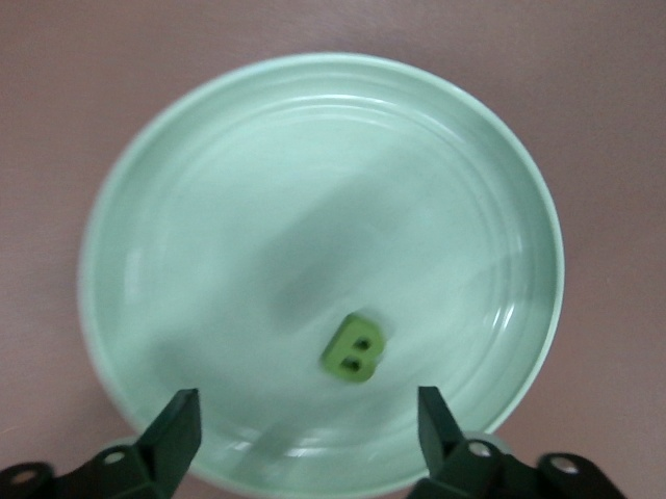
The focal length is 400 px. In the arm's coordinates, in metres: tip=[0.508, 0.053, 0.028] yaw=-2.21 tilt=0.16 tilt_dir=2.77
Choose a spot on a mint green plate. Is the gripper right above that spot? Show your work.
Mint green plate: at (313, 189)
Where the gripper would land: (309, 354)
Gap right in the picture ~ 0.004 m
Gap up in the picture ~ 0.080 m
Picture right, in the arm's axes = (cos(yaw), sin(yaw)) = (cos(-2.21), sin(-2.21)) = (-0.597, -0.803)
Picture up, in the arm's axes = (-sin(yaw), cos(yaw)) = (0.803, -0.597)
Move = gap right * picture right + gap up * picture up = 0.004 * (-0.597, -0.803) + 0.080 * (0.803, -0.597) = (0.062, -0.051) m
New position = tip + move = (0.508, 0.053) + (0.062, -0.051) = (0.570, 0.002) m
Length of the move = sqrt(0.062**2 + (-0.051)**2) = 0.080 m
Lined up (within 0.02 m)? 0.080 >= 0.02, so no
